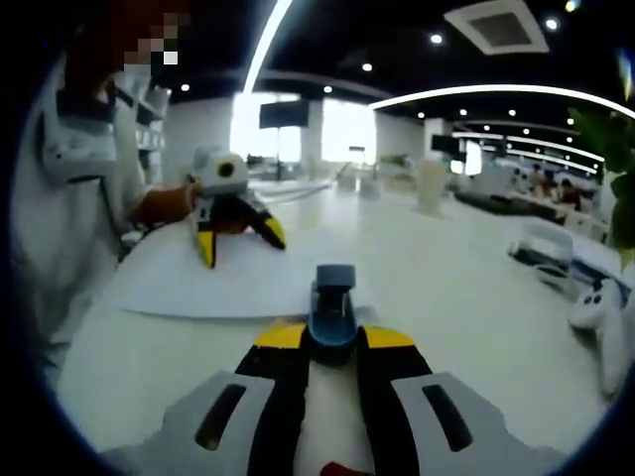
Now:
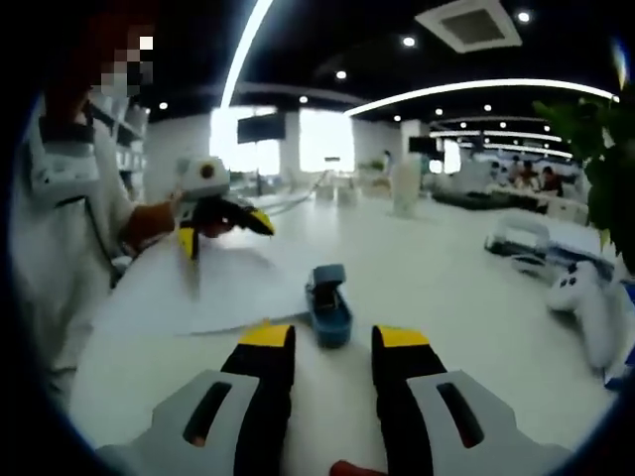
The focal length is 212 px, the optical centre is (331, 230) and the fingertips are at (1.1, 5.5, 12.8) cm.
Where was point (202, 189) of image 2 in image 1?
[220, 187]
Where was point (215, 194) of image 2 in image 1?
[232, 192]
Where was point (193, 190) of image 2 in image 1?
[211, 187]
